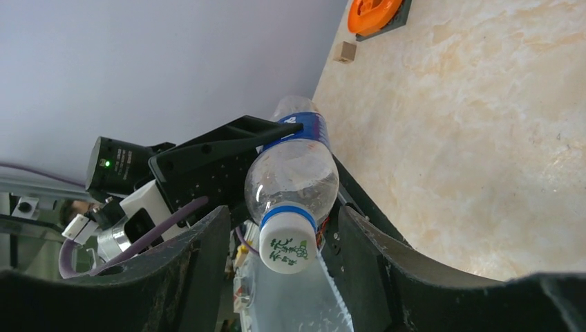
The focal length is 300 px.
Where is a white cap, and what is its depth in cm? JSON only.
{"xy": [287, 250], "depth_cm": 15.2}
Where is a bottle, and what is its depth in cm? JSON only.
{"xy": [291, 185], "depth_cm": 18.7}
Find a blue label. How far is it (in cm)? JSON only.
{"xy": [314, 131], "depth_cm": 25.0}
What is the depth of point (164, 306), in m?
0.068
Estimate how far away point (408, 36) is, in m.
0.439
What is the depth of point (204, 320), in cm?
9.9
